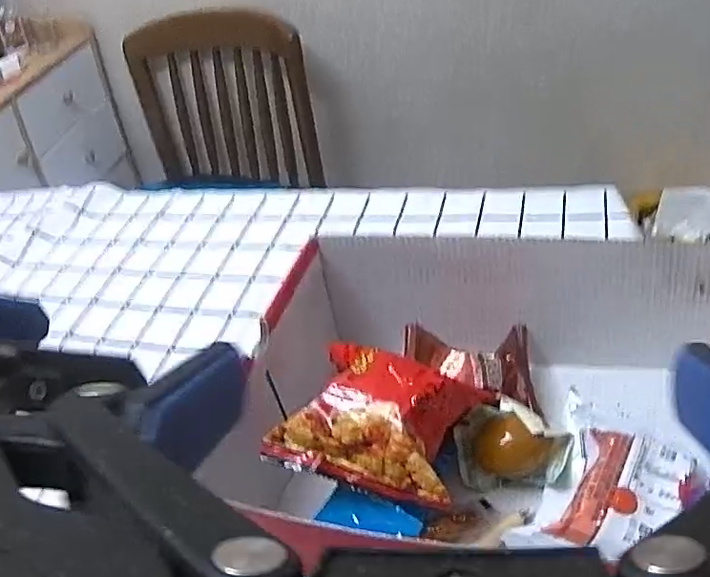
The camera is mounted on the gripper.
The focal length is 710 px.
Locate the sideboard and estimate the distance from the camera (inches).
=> (30, 109), 48.4 in
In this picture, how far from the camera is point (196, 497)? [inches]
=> 2.8 in.
